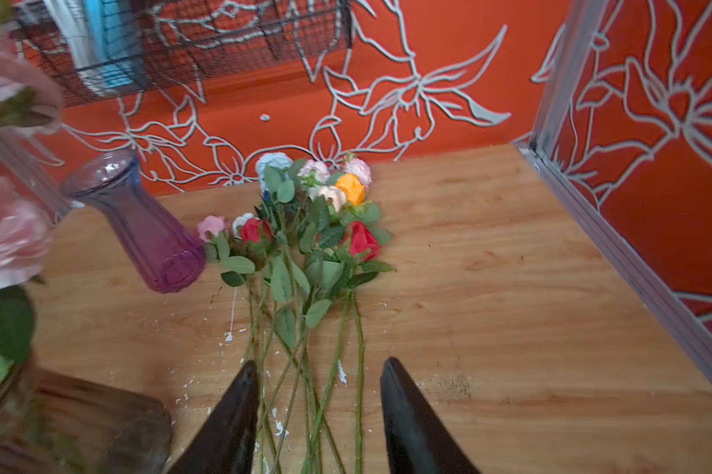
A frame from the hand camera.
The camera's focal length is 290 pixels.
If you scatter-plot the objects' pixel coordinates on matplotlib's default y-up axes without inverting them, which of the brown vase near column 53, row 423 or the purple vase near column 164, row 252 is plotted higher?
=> the brown vase
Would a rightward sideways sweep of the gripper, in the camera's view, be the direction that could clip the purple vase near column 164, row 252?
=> no
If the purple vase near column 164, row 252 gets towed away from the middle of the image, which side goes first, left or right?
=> left
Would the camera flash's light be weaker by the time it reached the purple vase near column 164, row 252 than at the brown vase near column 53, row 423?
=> yes
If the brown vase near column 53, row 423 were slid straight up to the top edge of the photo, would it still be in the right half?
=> no
